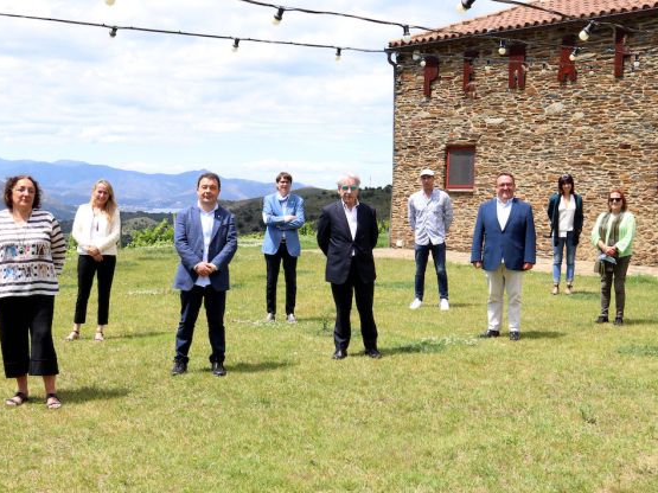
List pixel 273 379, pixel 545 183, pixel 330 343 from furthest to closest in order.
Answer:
pixel 545 183 → pixel 330 343 → pixel 273 379

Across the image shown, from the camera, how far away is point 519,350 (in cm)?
883

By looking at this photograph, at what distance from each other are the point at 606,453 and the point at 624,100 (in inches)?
618

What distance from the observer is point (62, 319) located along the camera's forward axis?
11972 millimetres

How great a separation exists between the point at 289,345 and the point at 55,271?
10.9ft

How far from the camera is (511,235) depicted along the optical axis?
9334 millimetres

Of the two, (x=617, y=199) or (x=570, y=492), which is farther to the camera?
(x=617, y=199)

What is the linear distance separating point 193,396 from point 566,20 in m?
16.3

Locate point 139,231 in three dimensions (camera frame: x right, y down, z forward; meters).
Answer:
(-8.07, -0.63, 33.07)

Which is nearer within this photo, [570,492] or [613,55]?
[570,492]

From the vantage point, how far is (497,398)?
6.68 metres

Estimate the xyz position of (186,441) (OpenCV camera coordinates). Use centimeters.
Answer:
(-103, 141, 561)

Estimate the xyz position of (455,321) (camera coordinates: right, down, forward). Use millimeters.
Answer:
(1818, 1079, 11045)

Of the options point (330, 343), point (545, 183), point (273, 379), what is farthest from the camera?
point (545, 183)

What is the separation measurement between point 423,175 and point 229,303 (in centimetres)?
403

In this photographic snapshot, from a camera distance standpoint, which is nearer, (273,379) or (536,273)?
(273,379)

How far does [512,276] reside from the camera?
9.51 meters

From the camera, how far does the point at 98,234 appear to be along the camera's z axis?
376 inches

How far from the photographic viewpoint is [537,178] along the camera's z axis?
20988 mm

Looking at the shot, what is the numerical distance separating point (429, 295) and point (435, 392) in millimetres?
7125

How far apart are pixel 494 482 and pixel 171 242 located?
96.0ft

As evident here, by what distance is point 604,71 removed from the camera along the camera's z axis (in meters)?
19.4

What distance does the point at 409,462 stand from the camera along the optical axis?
16.9ft
